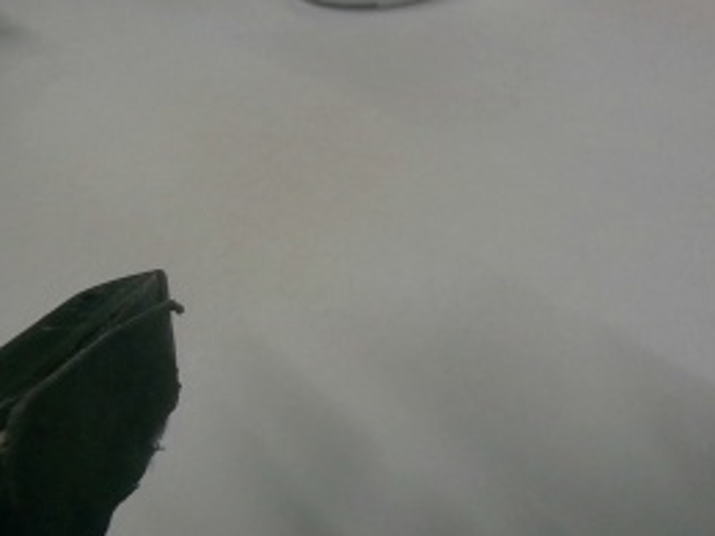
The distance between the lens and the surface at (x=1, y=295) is 0.205 meters.
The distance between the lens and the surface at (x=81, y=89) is 0.296 meters.
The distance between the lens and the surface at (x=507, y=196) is 0.201 meters.
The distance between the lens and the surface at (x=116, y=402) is 0.074 meters.
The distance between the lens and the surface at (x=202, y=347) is 0.177 meters.
